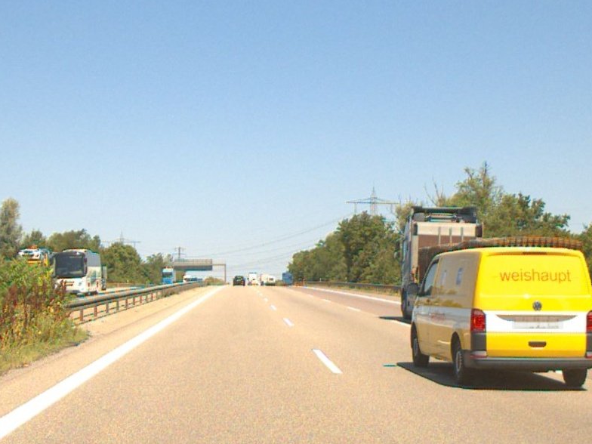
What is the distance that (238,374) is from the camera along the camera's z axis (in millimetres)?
18340

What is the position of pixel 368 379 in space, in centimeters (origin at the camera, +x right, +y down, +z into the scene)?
(106, 221, 1794)

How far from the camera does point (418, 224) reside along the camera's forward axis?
4242 centimetres

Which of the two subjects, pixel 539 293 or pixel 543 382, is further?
pixel 543 382

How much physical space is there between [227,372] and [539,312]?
5.26 meters

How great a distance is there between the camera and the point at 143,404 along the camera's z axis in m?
14.2

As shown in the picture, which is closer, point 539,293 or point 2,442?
point 2,442

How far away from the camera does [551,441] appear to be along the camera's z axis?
11.6m

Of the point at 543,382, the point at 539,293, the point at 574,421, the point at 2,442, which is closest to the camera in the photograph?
the point at 2,442

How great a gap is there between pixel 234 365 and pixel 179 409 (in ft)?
21.3

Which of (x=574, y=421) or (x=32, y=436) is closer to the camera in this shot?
(x=32, y=436)

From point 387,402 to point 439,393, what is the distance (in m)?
1.50

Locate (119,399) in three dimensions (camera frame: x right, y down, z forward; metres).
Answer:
(-2.14, 2.04, 14.60)

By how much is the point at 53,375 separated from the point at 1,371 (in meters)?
1.61

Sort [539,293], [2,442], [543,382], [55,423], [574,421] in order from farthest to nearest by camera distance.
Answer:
[543,382], [539,293], [574,421], [55,423], [2,442]

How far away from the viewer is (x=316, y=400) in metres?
14.7

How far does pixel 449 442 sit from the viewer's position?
1122 centimetres

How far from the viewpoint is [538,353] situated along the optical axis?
626 inches

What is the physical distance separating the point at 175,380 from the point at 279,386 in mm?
1594

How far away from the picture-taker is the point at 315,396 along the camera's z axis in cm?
1533

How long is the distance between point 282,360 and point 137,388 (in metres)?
5.72

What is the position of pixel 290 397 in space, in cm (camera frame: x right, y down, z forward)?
(-7, 208, 1508)

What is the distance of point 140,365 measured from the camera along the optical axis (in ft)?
64.7
